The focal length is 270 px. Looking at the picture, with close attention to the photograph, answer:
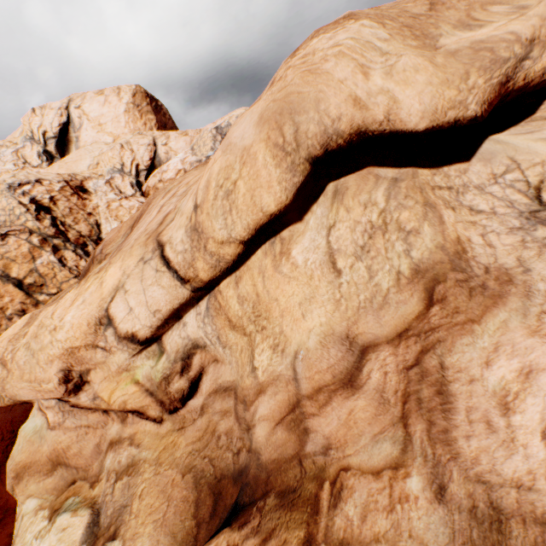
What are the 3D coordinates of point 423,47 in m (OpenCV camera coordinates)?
(3.20, -4.79, 5.80)

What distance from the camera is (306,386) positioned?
19.7 ft

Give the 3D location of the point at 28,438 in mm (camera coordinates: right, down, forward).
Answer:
(-8184, 5527, 9141)

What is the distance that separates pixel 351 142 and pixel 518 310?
14.4 feet

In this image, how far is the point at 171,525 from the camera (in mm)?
7293

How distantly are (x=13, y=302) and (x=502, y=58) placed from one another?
3946cm

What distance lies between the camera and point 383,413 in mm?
5820

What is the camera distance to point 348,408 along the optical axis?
5.80 m

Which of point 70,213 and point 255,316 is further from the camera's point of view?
point 70,213

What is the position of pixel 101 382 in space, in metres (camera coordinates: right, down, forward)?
(-4.98, 3.19, 7.95)

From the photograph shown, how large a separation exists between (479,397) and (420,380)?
1.01 metres

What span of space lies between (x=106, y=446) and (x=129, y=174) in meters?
38.3

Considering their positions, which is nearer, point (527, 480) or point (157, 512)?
point (527, 480)

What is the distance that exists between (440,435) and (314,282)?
3901 millimetres

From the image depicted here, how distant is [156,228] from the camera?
7898 millimetres

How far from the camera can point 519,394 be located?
15.0 feet

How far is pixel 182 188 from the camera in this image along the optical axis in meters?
9.12

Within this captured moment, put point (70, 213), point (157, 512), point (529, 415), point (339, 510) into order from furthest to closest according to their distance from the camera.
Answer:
point (70, 213) > point (157, 512) > point (339, 510) > point (529, 415)

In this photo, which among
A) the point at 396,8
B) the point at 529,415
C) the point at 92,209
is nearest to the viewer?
the point at 529,415

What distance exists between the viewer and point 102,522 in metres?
7.74

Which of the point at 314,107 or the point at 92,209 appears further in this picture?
the point at 92,209

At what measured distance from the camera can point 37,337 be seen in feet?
24.4

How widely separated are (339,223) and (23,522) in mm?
13185
